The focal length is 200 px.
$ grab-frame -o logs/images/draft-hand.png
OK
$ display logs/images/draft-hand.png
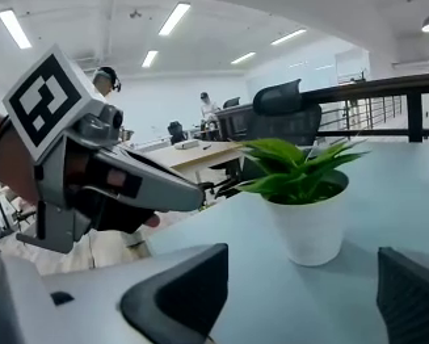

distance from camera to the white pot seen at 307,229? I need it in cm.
18.2 centimetres
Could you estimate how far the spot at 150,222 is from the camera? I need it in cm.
21.6 centimetres
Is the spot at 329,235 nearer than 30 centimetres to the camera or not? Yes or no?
yes
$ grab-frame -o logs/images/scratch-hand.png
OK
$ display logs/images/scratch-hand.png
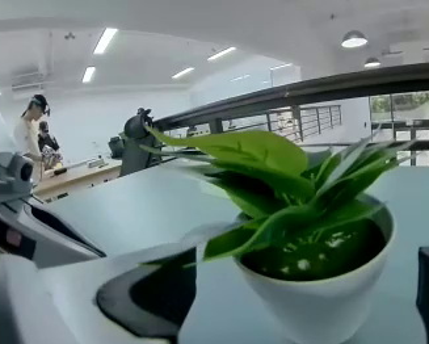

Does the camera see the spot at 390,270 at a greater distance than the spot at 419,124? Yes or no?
no
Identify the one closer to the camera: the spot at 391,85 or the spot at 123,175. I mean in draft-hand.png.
the spot at 123,175
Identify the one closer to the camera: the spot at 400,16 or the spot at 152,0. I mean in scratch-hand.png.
the spot at 152,0
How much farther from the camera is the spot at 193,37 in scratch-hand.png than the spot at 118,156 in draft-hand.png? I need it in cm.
236.4 centimetres
